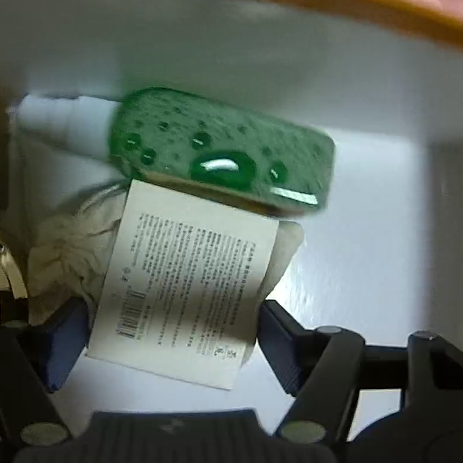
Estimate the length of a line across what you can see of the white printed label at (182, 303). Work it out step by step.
Actual span ≈ 6.4 cm
Endpoints: (163, 376), (211, 201)
Span in pixels = √((211 − 163)² + (376 − 201)²) = 181 px
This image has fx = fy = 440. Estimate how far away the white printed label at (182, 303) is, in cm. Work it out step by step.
Depth = focal length × actual span ÷ span in pixels = 440 × 6.4 ÷ 181 = 15.6 cm
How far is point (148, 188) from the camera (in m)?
0.154
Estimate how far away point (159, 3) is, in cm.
10.2
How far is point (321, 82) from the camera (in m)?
0.146
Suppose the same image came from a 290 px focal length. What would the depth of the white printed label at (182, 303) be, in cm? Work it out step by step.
Depth = focal length × actual span ÷ span in pixels = 290 × 6.4 ÷ 181 = 10.3 cm
